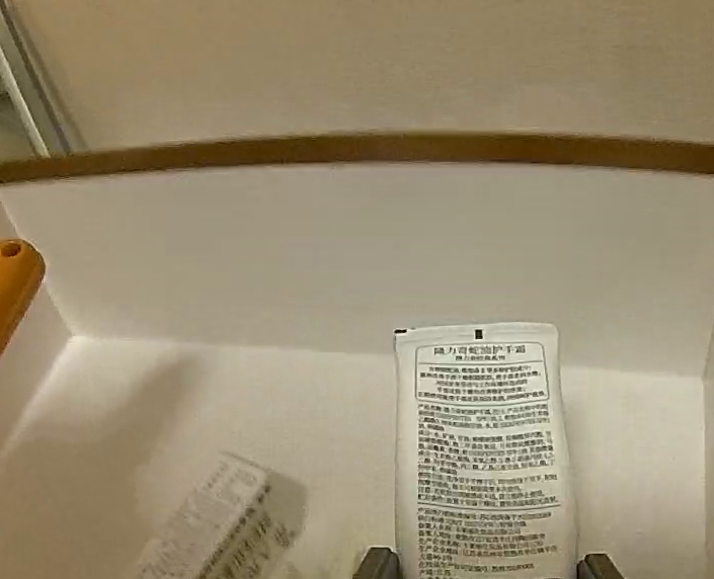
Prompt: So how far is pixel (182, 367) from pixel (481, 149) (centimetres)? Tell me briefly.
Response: The distance of pixel (182, 367) from pixel (481, 149) is about 19.3 cm.

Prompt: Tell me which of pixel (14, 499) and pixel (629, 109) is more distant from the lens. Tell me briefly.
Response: Measured from the camera, the farther of pixel (14, 499) and pixel (629, 109) is pixel (629, 109).

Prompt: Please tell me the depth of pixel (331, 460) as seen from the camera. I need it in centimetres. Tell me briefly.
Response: Looking through the camera, pixel (331, 460) is about 31.3 cm away.

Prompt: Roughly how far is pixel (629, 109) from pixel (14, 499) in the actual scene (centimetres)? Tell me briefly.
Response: As the crow flies, pixel (629, 109) to pixel (14, 499) is 38.0 cm.

